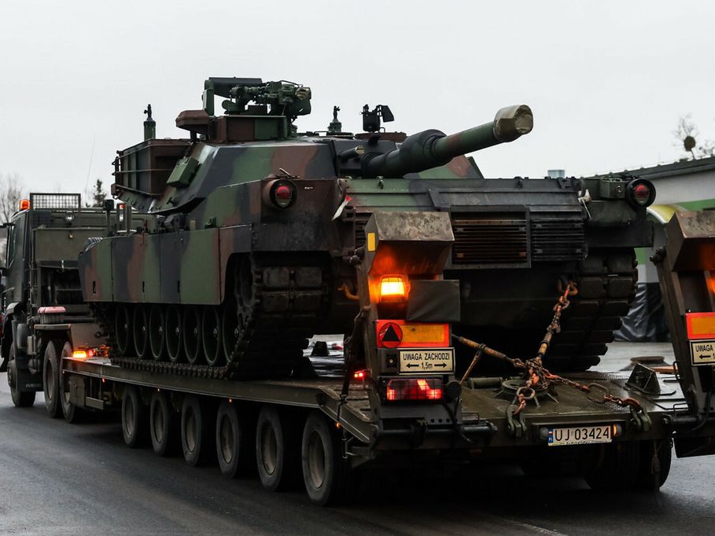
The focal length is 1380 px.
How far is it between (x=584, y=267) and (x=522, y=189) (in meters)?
0.89

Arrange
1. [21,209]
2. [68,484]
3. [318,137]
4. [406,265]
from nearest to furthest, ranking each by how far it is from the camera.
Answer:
[406,265] < [68,484] < [318,137] < [21,209]

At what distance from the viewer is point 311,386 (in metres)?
11.0

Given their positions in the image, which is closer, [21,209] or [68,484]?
[68,484]

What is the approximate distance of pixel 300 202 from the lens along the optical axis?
11.3 m

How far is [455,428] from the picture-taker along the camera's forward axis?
31.6 ft

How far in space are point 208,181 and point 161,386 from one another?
7.09ft

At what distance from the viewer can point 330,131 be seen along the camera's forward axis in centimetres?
1549

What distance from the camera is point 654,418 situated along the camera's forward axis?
10.2 m

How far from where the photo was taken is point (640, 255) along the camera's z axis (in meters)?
35.6

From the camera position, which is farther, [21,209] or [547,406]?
[21,209]

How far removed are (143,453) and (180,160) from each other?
10.5ft

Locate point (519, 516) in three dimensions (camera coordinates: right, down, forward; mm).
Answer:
(1182, 1814, 10138)

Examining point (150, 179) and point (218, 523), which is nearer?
point (218, 523)

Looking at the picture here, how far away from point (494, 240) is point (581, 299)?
1.19 metres

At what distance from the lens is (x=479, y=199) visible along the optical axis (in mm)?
11479

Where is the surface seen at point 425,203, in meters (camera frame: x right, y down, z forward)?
(0.56, -0.53, 11.30)

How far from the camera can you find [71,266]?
21.0 m

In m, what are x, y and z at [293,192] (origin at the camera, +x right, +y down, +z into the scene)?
(-0.52, -0.61, 11.17)

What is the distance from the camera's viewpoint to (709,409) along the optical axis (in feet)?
33.6

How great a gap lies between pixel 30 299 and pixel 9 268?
176cm

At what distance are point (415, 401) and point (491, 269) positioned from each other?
2.15m

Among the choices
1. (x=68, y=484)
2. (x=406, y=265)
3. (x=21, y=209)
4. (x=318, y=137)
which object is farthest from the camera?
(x=21, y=209)
